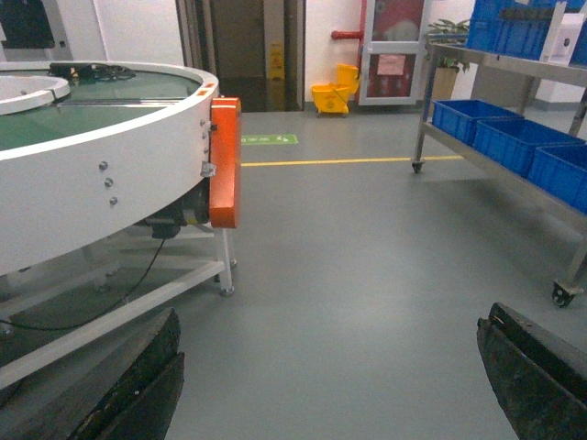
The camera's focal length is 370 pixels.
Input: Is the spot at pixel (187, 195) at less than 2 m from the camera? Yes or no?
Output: yes
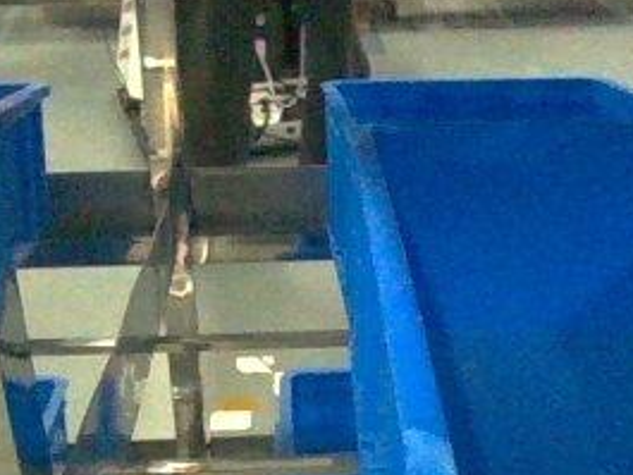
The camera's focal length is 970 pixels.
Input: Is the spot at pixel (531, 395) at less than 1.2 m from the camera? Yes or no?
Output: yes
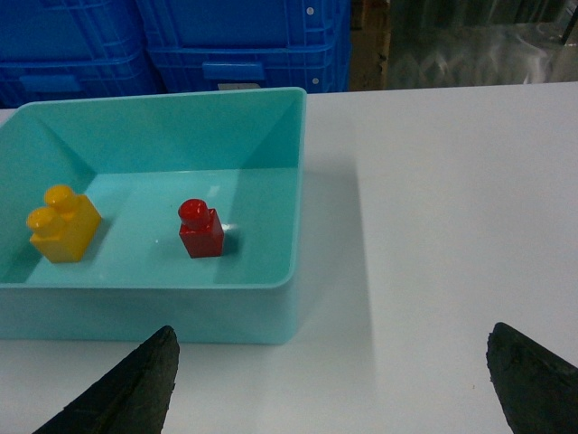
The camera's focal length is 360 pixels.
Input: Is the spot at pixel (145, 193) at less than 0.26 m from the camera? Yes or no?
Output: no
